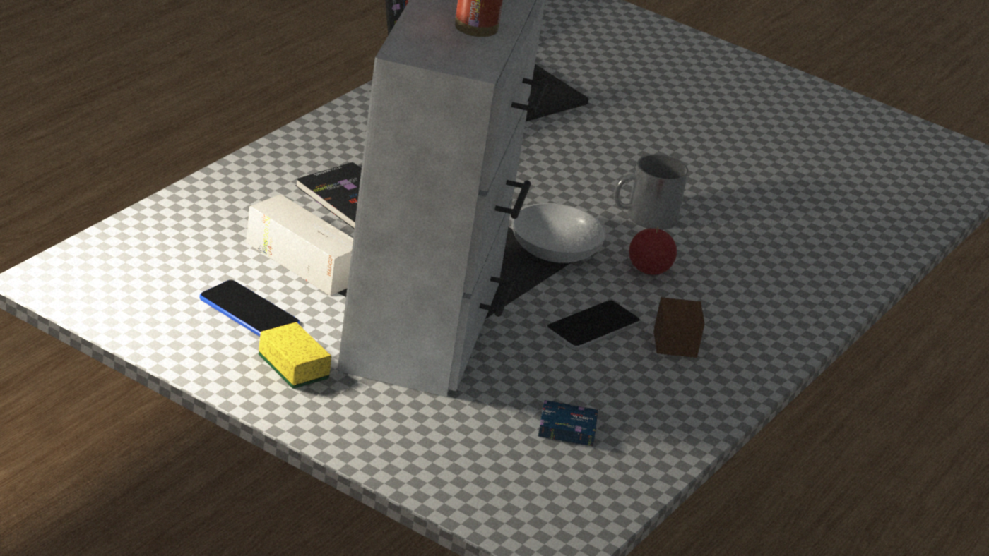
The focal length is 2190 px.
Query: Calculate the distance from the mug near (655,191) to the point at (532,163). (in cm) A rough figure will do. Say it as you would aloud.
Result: Twenty-seven centimetres
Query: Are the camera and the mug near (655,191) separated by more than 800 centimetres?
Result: No
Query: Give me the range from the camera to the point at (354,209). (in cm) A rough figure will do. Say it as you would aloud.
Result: Three hundred fifty-eight centimetres
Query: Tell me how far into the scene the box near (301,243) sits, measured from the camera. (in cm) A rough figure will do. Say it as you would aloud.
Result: Three hundred thirty-eight centimetres
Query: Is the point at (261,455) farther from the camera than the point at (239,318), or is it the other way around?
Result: The point at (261,455)
